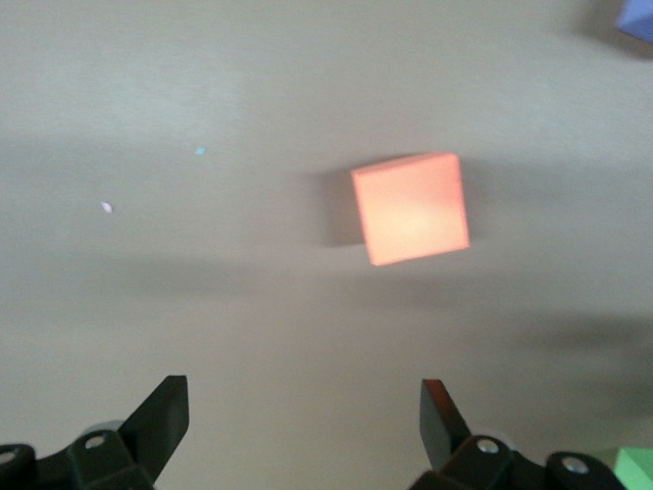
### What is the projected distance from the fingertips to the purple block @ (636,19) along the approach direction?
11.1cm

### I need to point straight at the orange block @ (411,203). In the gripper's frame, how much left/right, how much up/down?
6.1cm to the right / 8.3cm up

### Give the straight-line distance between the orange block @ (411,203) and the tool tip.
13.8cm

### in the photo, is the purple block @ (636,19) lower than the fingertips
no

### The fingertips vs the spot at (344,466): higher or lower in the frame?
higher

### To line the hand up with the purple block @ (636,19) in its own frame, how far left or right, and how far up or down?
21.0cm to the right / 20.3cm up

